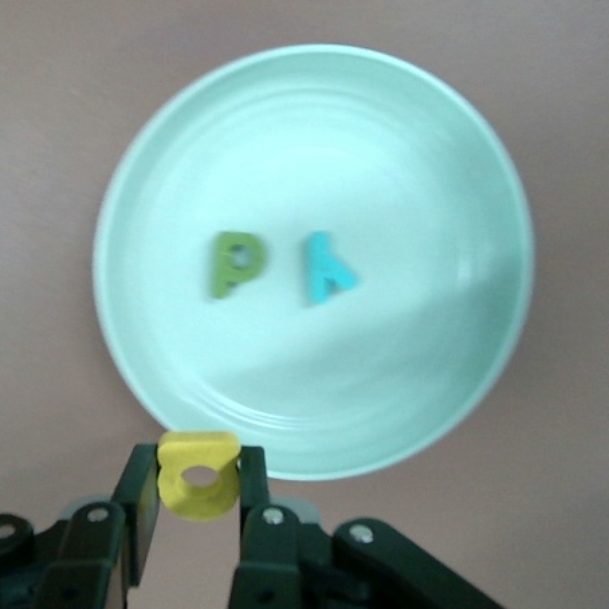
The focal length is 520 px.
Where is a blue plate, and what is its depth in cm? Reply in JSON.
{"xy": [334, 153], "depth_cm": 24.6}
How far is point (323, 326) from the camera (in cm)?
25.9
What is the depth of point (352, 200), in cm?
25.0
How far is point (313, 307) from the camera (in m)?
0.258
